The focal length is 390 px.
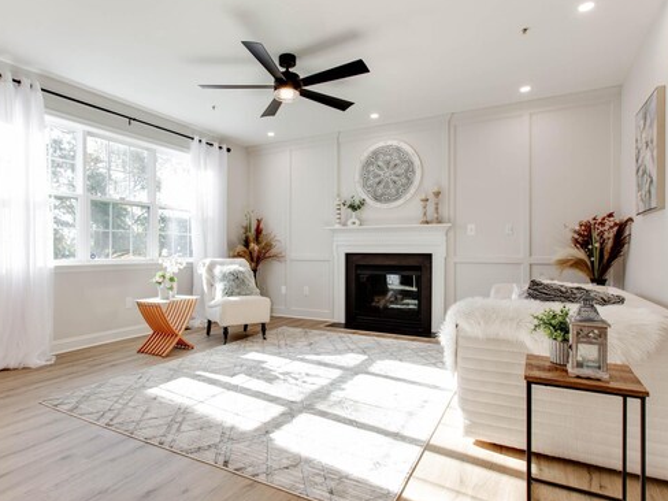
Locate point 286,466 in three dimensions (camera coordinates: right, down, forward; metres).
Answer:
(-0.23, 1.03, 1.84)

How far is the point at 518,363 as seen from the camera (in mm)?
2002

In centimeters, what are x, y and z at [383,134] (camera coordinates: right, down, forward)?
(65, -156, 531)

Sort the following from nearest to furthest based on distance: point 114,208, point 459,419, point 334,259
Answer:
point 459,419
point 114,208
point 334,259

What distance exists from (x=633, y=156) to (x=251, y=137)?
454 cm

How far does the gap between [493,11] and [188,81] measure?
2.77 metres

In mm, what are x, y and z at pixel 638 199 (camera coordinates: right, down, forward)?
(2510, -426, 3406)

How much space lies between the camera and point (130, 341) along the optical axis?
14.0 feet

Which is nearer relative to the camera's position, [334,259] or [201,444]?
[201,444]

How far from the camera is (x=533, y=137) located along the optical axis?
456 centimetres

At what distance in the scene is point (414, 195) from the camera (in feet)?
16.9

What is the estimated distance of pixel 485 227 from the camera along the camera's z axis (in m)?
4.75

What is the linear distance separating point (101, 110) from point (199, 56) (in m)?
1.60

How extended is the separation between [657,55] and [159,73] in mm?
4043

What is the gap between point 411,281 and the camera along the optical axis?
5.17 metres

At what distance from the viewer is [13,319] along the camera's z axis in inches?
128

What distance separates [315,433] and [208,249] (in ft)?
12.3

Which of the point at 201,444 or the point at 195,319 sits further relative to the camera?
the point at 195,319

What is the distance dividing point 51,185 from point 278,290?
10.8 ft

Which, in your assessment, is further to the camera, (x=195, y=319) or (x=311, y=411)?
(x=195, y=319)

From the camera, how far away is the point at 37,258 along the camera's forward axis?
3.48 metres

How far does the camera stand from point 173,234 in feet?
16.7

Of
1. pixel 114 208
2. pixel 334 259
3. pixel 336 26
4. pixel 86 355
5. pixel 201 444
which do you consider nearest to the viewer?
pixel 201 444
